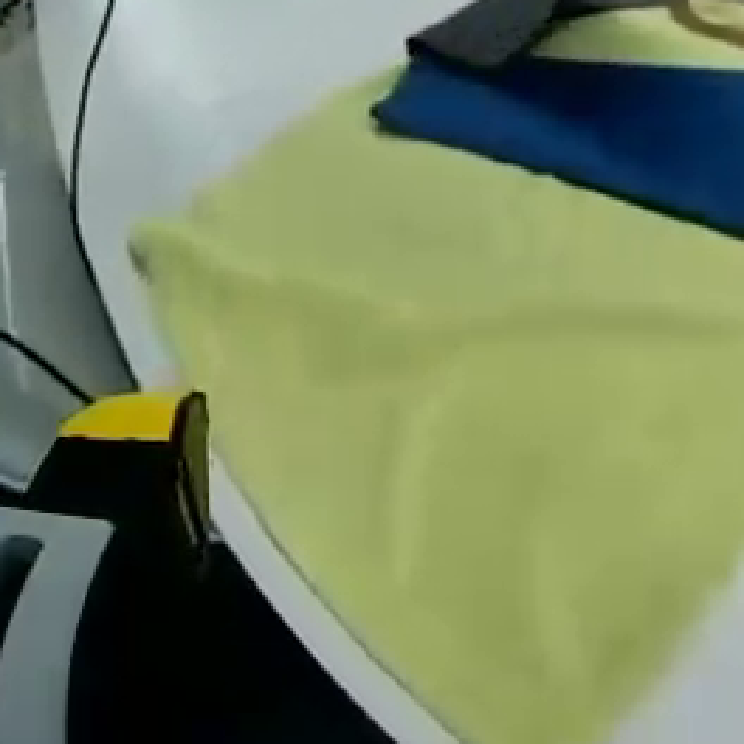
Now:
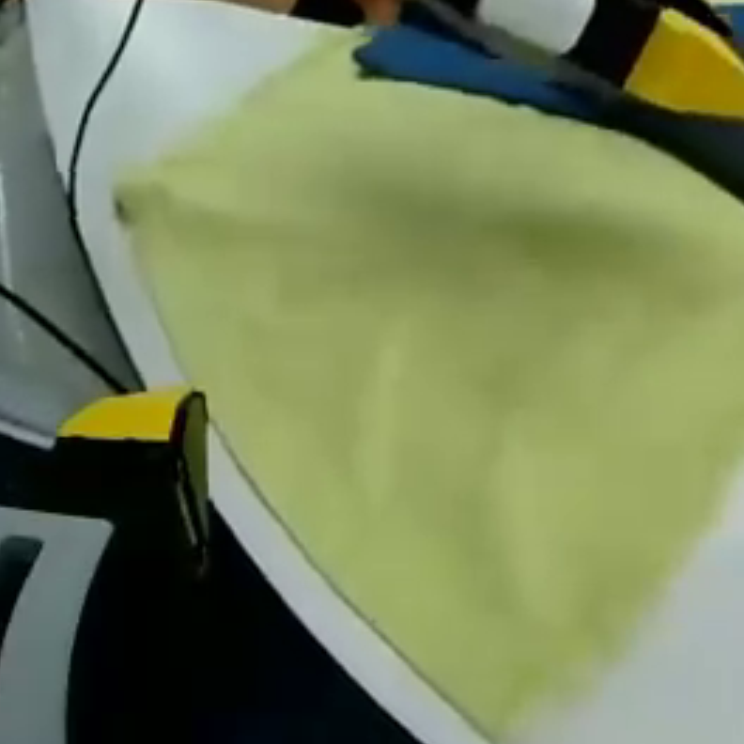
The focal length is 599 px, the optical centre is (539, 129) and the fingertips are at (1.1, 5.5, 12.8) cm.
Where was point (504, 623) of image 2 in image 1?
[527, 680]
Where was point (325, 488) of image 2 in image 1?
[353, 557]
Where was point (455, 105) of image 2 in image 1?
[475, 169]
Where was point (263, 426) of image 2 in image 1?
[290, 495]
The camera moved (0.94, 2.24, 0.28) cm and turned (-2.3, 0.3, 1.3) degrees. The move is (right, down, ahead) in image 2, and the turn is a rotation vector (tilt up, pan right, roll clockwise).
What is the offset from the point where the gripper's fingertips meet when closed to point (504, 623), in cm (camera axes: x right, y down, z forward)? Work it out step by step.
Same point in image 1: (527, 680)
Lens distortion: too large to triangulate
Depth ≈ 12.7 cm
Right of the camera ≈ -1.0 cm
Down from the camera ≈ 14.0 cm
From the fingertips = (right, down, depth) − fingertips = (-1.0, 14.0, 12.7) − (1.1, 5.5, 12.8) = (-2.1, 8.5, -0.1) cm
Between the fingers? no
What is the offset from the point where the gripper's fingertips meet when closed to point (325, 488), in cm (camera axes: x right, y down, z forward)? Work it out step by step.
Same point in image 1: (353, 557)
Lens distortion: noticeable, but triangulation still works here
Corrected for the turn = (353, 557) rotated by (2.3, -0.3, -1.3) degrees = (364, 526)
Parallax in x = 364 − 325 = 39 px
Pixels from centre = 364 − 539 = -175 px
Depth = (focal length × move right − pixels from centre × move ahead) / parallax = (599 × 0.94 − (-175) × 0.28) / 39 = (563.06 − (-49)) / 39 = 612.06 / 39 = 15.7 cm
Right of the camera ≈ -6.8 cm
Down from the camera ≈ 11.4 cm
From the fingertips = (right, down, depth) − fingertips = (-6.8, 11.4, 15.7) − (1.1, 5.5, 12.8) = (-7.9, 5.9, 2.9) cm
Between the fingers? no
